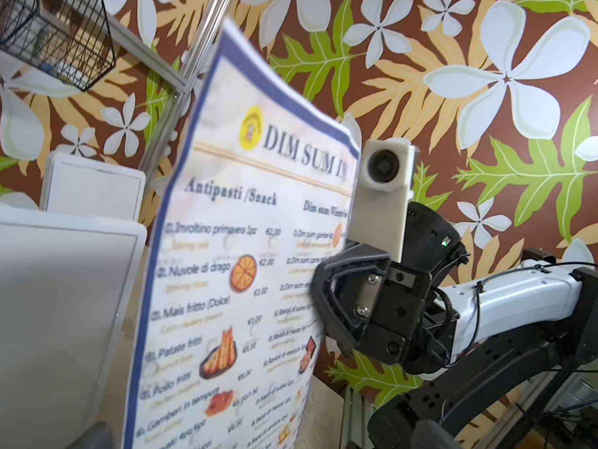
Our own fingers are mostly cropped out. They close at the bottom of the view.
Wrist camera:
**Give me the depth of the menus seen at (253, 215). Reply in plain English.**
The menus seen at (253, 215) is at a depth of 4.6 inches.

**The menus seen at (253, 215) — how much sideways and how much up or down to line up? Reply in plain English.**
To point right at the menus seen at (253, 215), I need to shift 0.2 inches to the left and 1.9 inches up.

